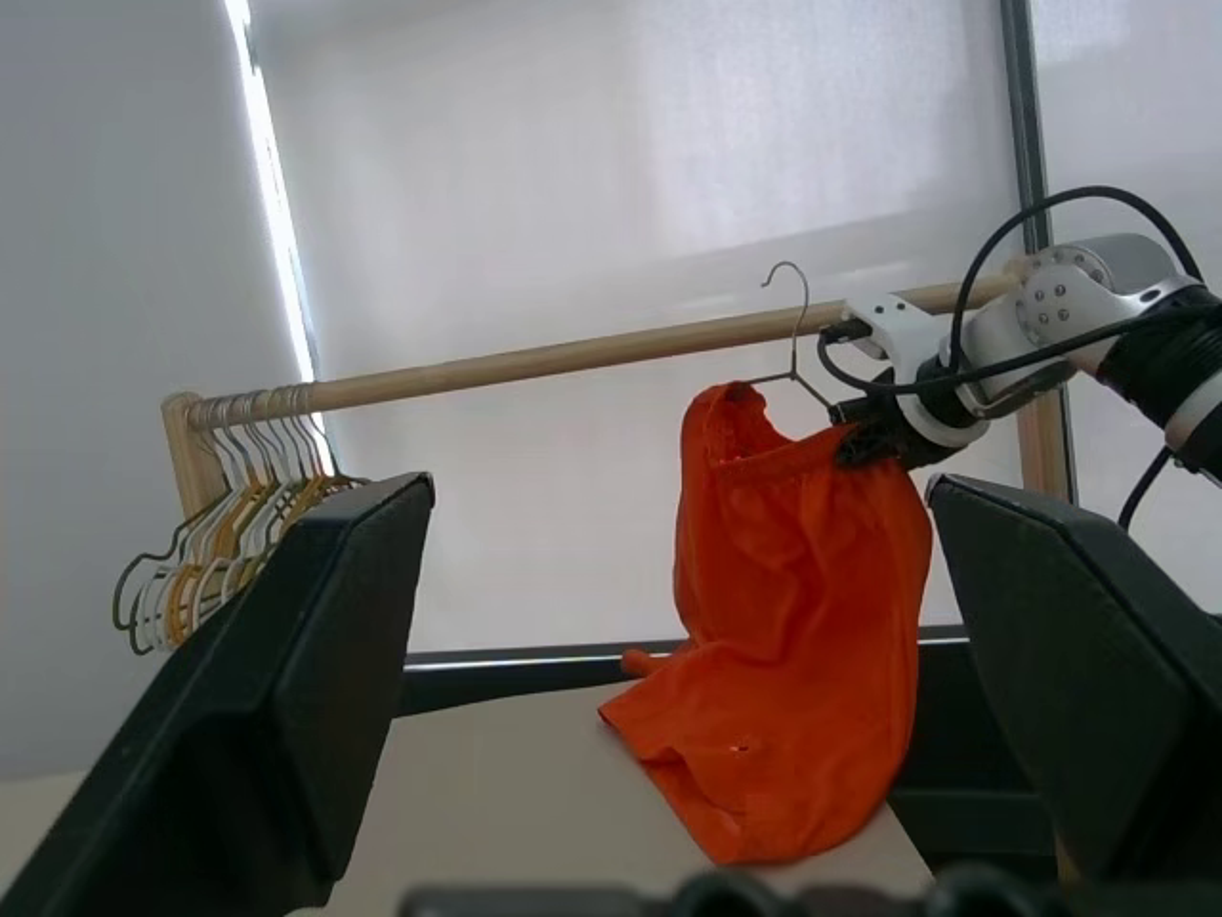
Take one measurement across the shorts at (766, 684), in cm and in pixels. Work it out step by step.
Physical size ≈ 28.1 cm
Opposite edges: (716, 860), (840, 426)
Size in pixels = √((840 - 716)² + (860 - 426)²) = 451 px
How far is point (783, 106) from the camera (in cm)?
112.9
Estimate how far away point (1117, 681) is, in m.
0.068
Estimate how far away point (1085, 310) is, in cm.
36.9
